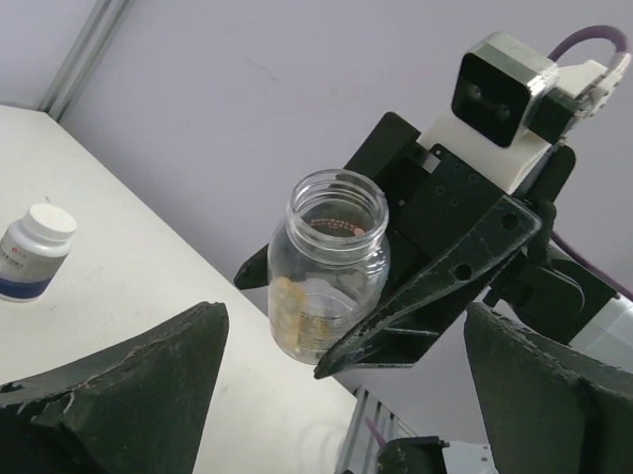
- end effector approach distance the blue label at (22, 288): 0.138 m
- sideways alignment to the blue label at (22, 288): left: 0.295 m
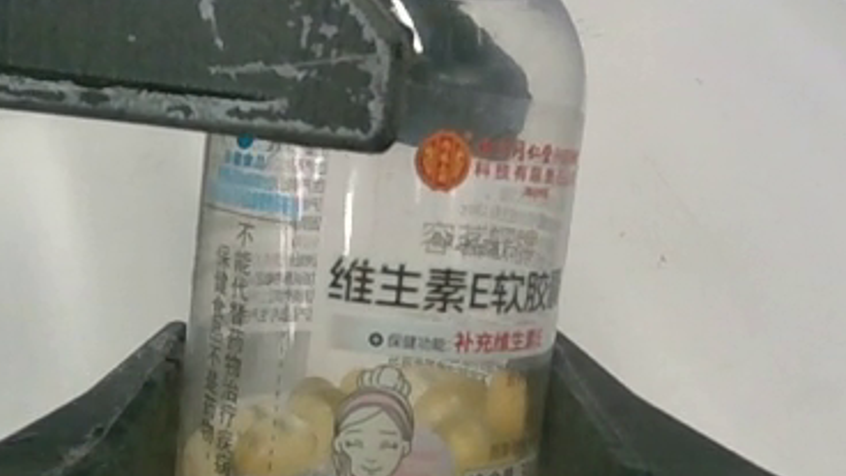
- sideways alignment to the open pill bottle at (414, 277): right: 0.007 m
